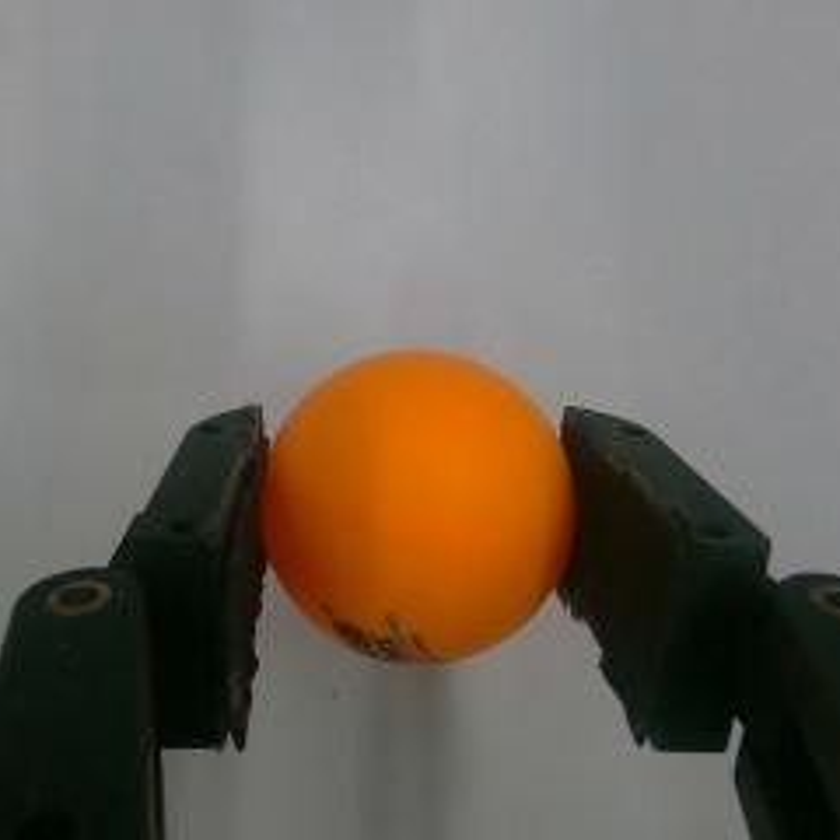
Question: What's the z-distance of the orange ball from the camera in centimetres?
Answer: 7.6 cm.

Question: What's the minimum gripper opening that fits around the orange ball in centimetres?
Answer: 3.4 cm.

